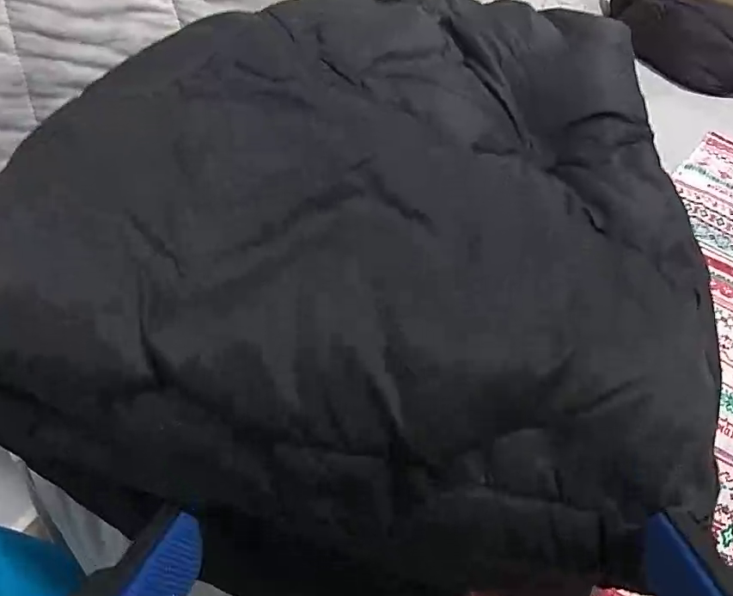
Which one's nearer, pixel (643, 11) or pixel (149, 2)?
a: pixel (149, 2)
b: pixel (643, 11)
a: pixel (149, 2)
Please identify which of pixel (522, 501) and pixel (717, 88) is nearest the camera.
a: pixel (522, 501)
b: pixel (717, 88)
a: pixel (522, 501)
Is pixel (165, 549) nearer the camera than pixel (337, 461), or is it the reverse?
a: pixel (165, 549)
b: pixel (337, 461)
a: pixel (165, 549)
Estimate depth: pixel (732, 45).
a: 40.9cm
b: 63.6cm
b: 63.6cm
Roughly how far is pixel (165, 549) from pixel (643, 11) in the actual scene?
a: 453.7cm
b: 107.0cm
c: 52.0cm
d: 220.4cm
b: 107.0cm
